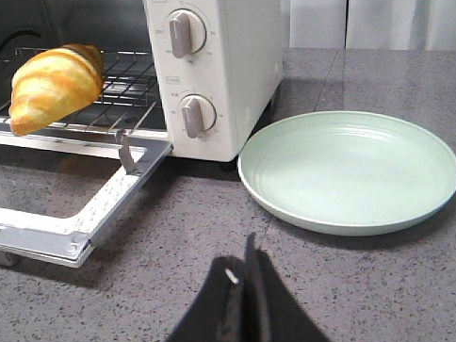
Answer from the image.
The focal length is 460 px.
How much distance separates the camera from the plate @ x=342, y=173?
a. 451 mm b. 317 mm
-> a
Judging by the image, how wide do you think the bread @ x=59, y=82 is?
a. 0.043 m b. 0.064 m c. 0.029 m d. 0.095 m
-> b
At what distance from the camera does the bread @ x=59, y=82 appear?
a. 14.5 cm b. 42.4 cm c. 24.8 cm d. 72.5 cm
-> b
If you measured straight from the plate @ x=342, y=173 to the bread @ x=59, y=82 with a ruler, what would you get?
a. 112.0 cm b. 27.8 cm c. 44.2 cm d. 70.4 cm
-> b
